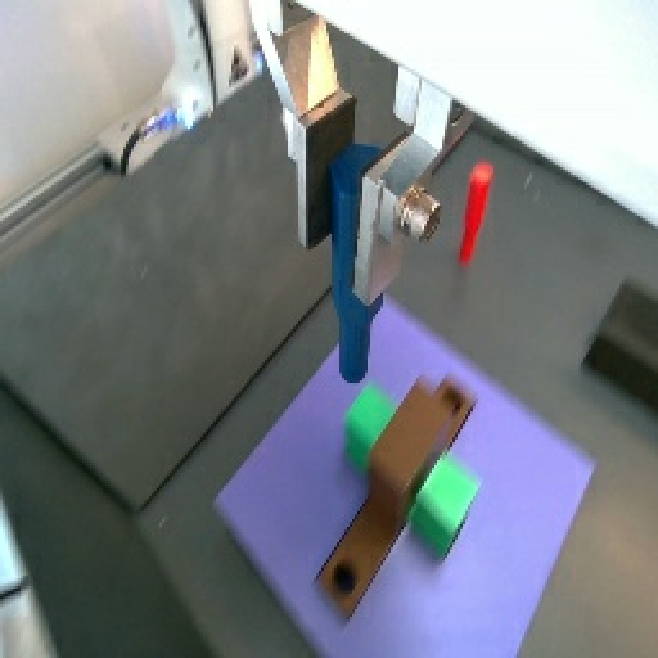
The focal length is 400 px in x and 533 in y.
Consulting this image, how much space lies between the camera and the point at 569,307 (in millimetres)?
479

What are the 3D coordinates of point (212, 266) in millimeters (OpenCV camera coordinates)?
(-119, -54, 438)

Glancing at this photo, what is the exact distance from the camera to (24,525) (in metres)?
0.27

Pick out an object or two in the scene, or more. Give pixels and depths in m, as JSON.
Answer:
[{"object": "lavender board", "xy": [528, 505], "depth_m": 0.324}, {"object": "red peg", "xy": [476, 212], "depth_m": 0.471}]

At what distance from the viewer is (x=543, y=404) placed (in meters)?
0.42

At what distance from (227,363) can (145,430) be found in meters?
0.10

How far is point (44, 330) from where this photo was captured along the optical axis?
361 mm

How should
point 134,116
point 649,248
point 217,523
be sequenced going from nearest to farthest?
1. point 217,523
2. point 649,248
3. point 134,116

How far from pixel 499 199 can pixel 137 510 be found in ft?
1.81

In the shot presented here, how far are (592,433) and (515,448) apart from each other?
121 millimetres

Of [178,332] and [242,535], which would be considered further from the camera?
[178,332]

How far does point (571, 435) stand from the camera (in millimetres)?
405

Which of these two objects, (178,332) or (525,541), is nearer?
(525,541)

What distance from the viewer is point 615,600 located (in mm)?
335

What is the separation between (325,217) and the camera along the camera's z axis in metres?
0.15

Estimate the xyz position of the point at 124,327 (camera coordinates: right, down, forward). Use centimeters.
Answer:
(-19.3, -0.3, 39.4)

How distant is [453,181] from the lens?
603mm

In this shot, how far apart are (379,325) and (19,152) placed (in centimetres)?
72.9
